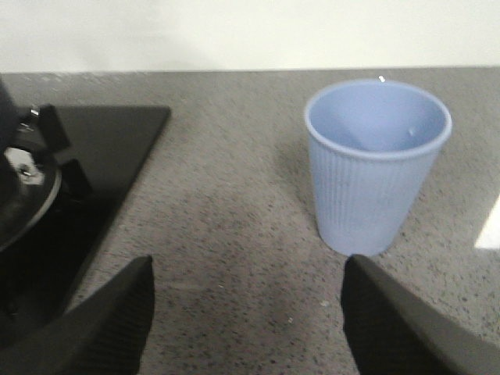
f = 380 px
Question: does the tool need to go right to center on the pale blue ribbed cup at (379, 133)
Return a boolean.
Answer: true

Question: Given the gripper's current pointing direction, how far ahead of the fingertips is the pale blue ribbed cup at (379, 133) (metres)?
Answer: 0.16

